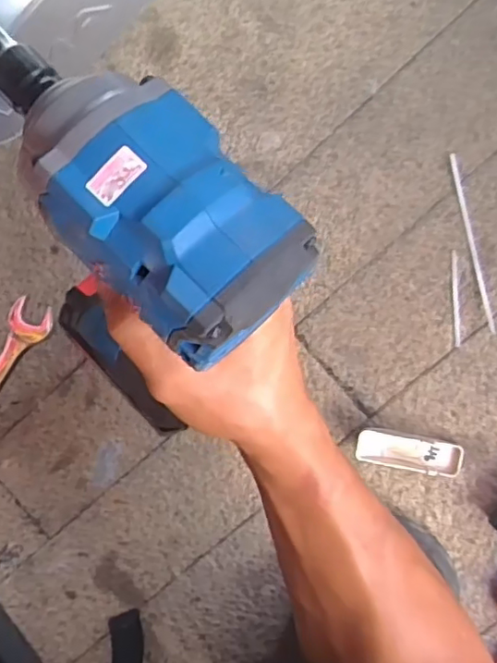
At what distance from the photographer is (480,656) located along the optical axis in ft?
0.999

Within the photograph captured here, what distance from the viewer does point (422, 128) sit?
467mm

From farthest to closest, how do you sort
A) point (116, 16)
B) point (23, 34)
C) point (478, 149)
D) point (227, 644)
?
point (227, 644)
point (478, 149)
point (116, 16)
point (23, 34)

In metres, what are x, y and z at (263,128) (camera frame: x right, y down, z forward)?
(0.013, -0.170, 0.487)

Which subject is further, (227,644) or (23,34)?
(227,644)

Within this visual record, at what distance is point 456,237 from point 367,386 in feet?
0.466

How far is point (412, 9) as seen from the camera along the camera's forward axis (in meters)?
0.461

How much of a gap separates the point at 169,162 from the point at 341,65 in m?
0.346

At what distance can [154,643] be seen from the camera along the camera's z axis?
539mm

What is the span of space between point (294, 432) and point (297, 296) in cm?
24.2

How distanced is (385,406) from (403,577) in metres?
0.214

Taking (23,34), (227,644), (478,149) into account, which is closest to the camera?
(23,34)

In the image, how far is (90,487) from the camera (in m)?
0.537

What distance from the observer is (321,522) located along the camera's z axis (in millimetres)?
283

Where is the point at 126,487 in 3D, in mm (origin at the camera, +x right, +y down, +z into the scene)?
(-110, 141, 535)

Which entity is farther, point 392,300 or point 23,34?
point 392,300

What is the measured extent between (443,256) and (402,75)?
148 mm

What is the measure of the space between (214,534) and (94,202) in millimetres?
411

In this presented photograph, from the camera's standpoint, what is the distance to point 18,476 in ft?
1.795

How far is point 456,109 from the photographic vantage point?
0.461m

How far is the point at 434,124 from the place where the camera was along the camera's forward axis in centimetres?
46.5

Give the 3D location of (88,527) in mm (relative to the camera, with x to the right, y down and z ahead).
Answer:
(-146, 178, 541)

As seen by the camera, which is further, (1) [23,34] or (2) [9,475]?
(2) [9,475]
